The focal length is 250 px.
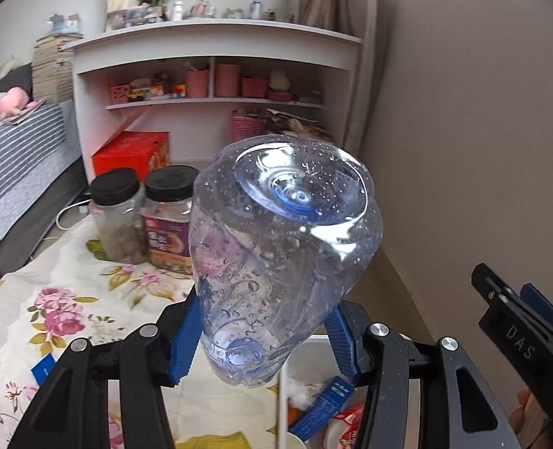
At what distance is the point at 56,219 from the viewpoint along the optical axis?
774 mm

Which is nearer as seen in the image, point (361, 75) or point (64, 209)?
point (361, 75)

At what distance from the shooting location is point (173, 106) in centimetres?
102.3

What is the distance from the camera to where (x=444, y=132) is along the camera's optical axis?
0.505 metres

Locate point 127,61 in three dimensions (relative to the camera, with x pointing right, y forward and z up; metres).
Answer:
(-0.463, 0.557, 0.517)

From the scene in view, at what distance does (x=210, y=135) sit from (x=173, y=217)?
93.4cm

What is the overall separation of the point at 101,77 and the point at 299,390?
1.236 metres

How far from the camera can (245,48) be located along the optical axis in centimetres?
61.4

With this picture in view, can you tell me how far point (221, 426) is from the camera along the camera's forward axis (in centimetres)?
21.9

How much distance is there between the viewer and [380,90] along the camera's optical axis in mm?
759

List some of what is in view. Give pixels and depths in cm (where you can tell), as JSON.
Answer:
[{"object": "white bin", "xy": [283, 418], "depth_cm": 23.5}, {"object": "clear bottle", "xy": [285, 244]}]

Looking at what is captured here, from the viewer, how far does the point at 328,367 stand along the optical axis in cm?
38.7

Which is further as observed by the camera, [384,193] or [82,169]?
[82,169]

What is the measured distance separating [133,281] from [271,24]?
2.387 feet

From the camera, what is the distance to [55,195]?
749mm

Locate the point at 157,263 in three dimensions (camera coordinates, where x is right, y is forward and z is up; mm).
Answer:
(-214, 408, -71)

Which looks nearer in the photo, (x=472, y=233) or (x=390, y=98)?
(x=472, y=233)

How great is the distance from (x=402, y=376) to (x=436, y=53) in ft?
2.508
